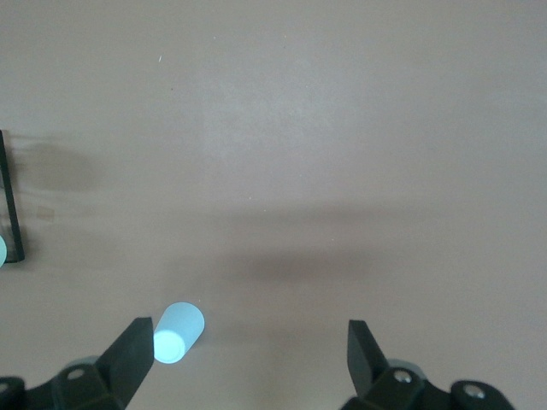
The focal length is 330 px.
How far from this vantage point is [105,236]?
1.860ft

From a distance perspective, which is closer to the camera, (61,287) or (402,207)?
(402,207)

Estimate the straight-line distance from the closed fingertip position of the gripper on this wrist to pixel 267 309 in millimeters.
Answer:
433

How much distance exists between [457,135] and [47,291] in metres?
0.750

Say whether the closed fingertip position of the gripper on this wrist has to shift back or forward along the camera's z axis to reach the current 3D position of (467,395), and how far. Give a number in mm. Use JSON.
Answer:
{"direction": "back", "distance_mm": 69}

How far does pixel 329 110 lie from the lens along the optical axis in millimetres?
523

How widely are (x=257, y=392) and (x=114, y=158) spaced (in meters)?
0.487

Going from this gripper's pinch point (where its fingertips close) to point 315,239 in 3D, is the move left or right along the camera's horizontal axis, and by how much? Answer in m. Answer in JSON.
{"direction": "right", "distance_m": 0.078}

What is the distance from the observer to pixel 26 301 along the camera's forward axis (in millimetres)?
590

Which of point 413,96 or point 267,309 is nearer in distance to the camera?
point 413,96

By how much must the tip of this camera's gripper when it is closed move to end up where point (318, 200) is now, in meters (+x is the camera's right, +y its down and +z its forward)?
(0.081, -0.070, 0.382)

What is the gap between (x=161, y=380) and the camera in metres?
0.608

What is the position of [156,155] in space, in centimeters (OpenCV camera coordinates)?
(-19.5, -8.4, 54.2)

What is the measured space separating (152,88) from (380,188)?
401 mm

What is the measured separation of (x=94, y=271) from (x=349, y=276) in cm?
44.6

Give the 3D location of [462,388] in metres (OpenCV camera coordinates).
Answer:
(0.056, 0.055, 0.098)

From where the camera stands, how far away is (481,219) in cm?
54.3

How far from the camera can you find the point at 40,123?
0.539 meters

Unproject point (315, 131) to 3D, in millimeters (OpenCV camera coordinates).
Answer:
(64, -119, 529)

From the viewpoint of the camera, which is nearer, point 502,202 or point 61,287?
point 502,202

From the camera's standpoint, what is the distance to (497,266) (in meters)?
0.554

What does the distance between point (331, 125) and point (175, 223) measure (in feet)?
0.998

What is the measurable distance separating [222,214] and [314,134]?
20.1 centimetres

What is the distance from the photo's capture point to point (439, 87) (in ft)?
1.680

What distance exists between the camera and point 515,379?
0.587 meters
